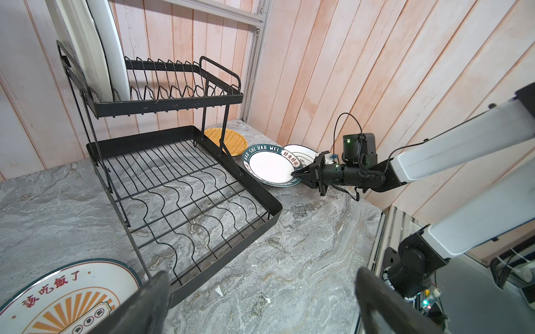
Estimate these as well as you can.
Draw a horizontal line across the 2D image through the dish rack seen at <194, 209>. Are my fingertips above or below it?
below

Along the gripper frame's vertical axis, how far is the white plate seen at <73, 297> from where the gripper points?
down by 20.1 cm

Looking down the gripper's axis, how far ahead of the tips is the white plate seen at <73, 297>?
11.8 cm

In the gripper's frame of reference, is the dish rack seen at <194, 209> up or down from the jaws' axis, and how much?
down by 19.6 cm

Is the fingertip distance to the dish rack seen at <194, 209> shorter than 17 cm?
nope

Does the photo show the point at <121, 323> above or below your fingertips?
below

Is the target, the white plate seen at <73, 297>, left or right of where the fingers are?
left

